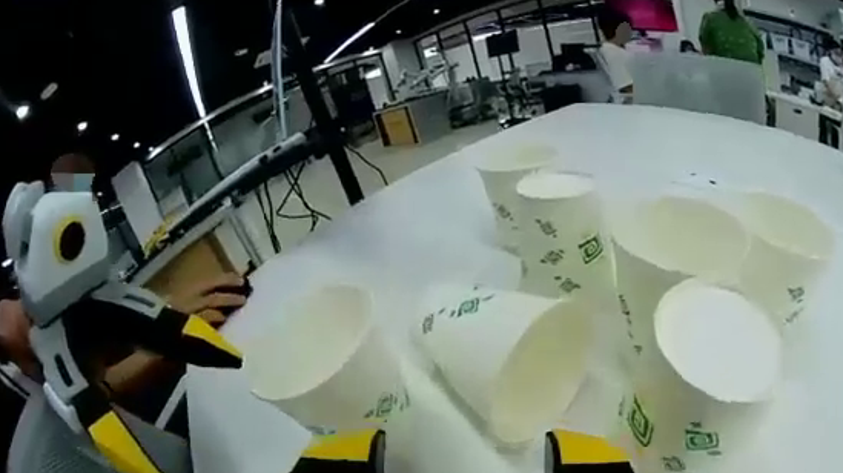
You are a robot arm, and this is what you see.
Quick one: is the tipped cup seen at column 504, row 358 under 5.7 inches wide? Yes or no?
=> Yes.
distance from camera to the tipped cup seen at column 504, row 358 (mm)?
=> 124 millimeters.
